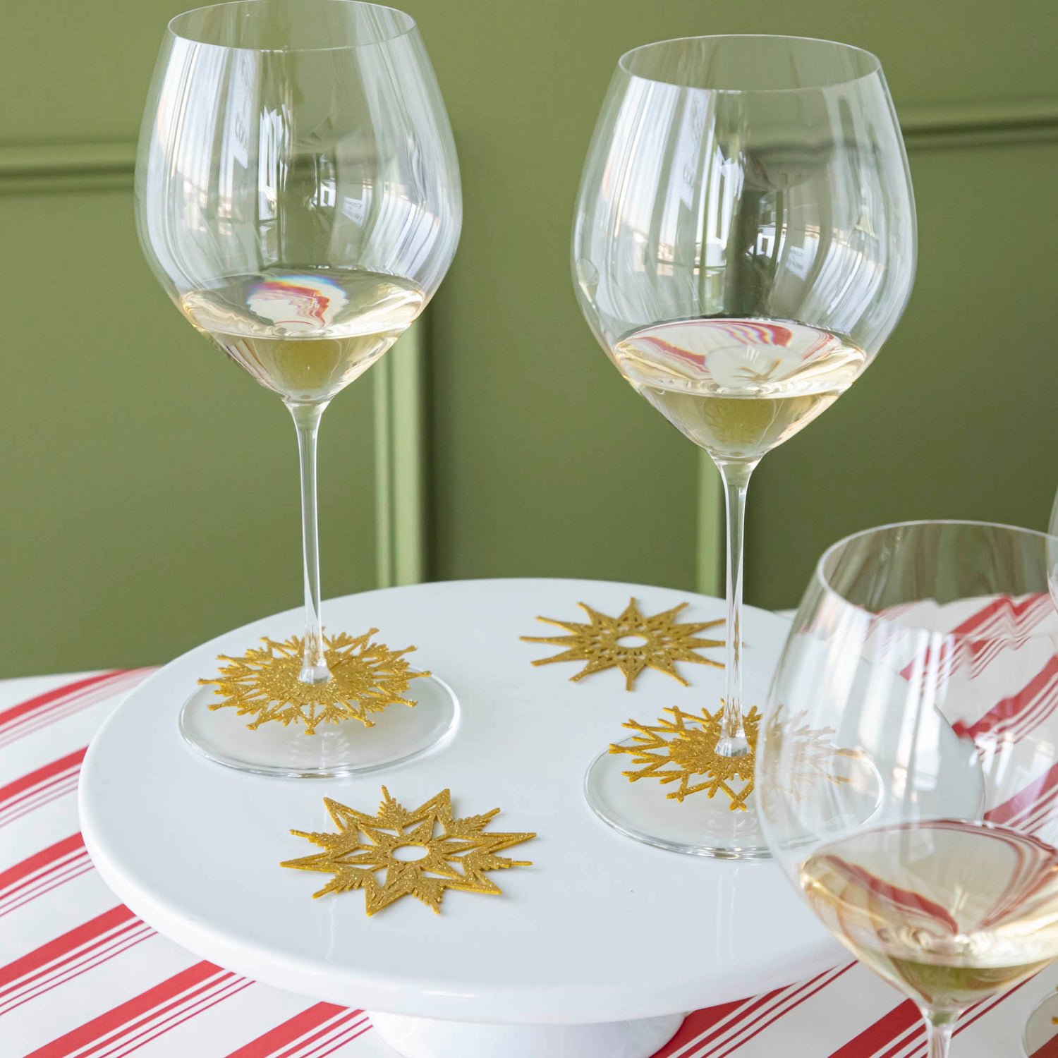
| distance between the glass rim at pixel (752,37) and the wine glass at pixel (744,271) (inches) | 3.4 |
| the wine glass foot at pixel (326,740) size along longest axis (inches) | 3.7 |
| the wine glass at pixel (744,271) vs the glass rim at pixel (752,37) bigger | wine glass |
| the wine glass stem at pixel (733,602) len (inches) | 3.8 |
